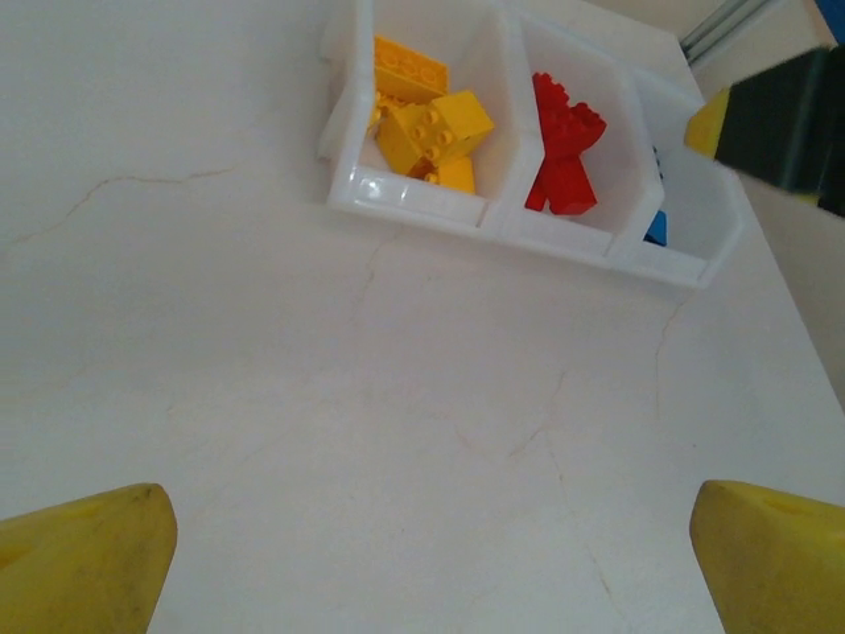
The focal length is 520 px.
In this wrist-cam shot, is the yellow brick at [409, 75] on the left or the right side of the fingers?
left

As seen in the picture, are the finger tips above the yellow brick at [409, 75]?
no

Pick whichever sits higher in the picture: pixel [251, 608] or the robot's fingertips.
the robot's fingertips

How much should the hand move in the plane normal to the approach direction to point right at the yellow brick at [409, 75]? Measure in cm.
left by 1.4 centimetres / up by 6.7 centimetres

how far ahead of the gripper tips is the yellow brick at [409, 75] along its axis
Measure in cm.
about 34.2 centimetres

